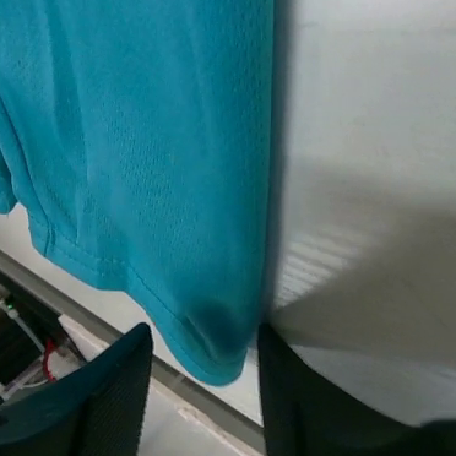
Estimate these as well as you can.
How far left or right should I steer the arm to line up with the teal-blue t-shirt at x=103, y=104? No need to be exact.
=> 2 centimetres left
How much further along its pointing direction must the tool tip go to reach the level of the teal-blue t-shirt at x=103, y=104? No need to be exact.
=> Around 2 centimetres
